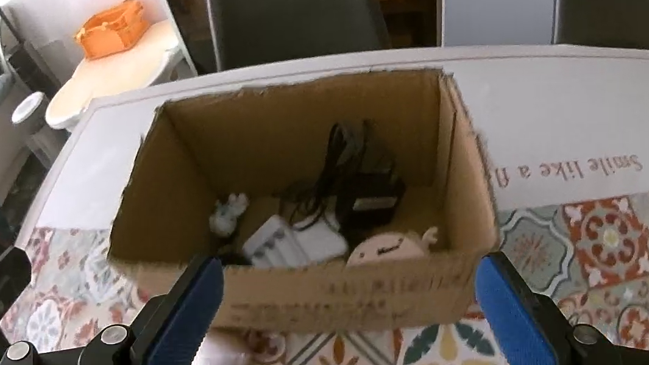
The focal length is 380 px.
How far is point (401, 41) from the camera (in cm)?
124.3
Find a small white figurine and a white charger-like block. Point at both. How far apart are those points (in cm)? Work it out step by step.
Small white figurine: at (228, 214), depth ≈ 35.8 cm
White charger-like block: at (283, 244), depth ≈ 31.9 cm
Difference across the image ≈ 6.6 cm
Depth difference = 35.8 - 31.9 = 3.9 cm
Total distance = √(difference across the image² + depth difference²) = √(6.6² + 3.9²) = 7.7 cm
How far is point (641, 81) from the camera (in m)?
0.46
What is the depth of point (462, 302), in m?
0.24
